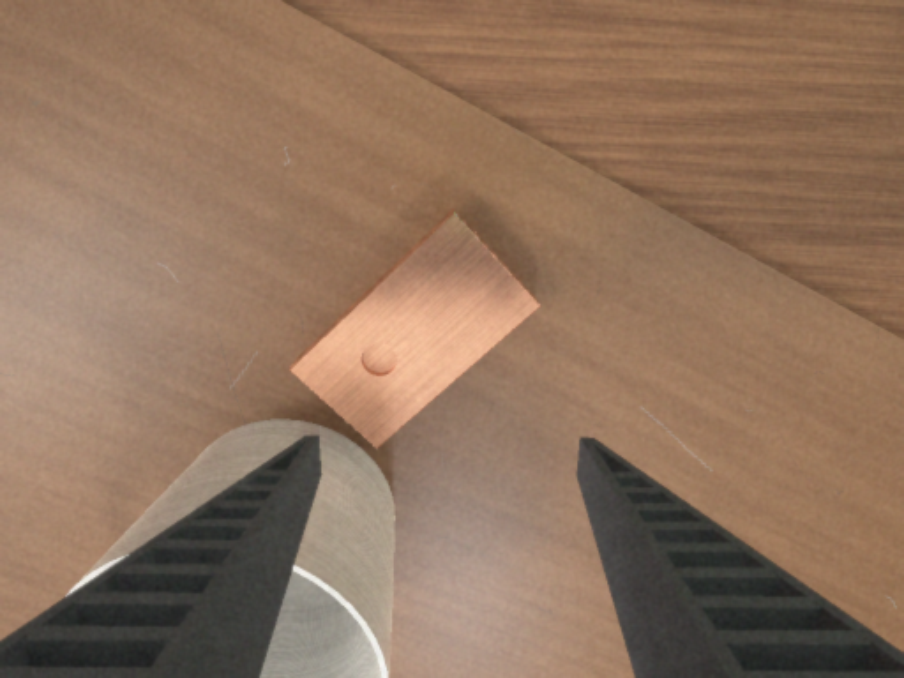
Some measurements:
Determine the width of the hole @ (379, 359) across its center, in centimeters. 1.3 centimetres
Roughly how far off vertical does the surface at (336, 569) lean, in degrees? 3 degrees
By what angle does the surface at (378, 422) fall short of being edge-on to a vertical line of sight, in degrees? 90 degrees
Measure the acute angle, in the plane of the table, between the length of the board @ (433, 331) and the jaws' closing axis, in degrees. 44 degrees
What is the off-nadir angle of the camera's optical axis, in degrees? 18 degrees
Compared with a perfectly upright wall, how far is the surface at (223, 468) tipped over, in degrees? 4 degrees
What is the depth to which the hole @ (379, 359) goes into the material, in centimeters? 0.3 centimetres
